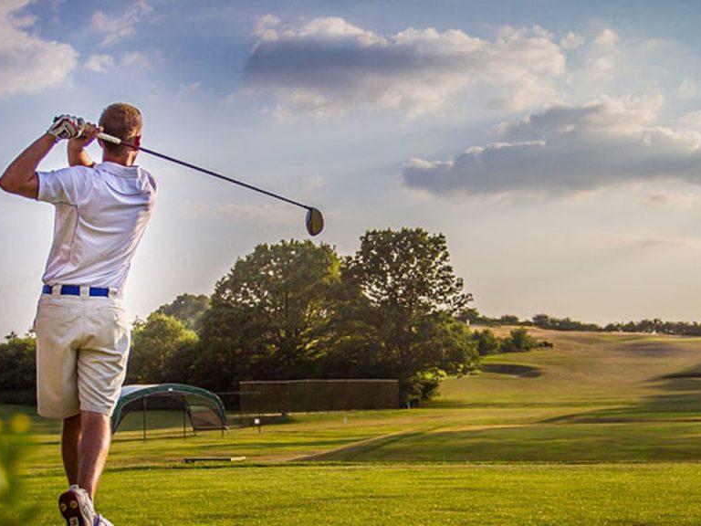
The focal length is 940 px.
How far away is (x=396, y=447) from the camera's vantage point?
88.0ft

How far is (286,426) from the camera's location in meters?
48.2

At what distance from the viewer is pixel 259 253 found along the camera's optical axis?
68.3 metres

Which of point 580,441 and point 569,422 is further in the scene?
point 569,422

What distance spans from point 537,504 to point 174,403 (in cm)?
6145

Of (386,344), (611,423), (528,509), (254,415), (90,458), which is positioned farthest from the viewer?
(386,344)

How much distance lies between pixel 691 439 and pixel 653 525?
66.8 ft

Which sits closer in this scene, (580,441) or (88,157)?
(88,157)

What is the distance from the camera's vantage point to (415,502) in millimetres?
8773

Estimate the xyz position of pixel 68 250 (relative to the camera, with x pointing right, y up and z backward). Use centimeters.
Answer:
(-148, 6, -499)

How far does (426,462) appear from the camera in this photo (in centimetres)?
2204

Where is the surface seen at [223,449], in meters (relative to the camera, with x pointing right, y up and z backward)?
(-4.12, -6.04, -30.56)

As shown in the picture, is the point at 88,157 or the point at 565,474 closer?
the point at 88,157

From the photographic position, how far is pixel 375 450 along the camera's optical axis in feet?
85.8

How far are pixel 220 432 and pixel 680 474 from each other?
105ft

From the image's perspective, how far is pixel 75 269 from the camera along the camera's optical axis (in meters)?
4.95

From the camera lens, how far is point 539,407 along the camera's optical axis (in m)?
59.1

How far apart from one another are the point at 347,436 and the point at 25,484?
35274 millimetres

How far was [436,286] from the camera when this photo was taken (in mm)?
67694

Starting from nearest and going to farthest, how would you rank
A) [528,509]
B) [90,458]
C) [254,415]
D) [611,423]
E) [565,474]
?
[90,458] < [528,509] < [565,474] < [611,423] < [254,415]

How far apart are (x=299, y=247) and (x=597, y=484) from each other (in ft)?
192

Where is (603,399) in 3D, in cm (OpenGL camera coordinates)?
(1784, -962, -6559)

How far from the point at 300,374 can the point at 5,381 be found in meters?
23.0
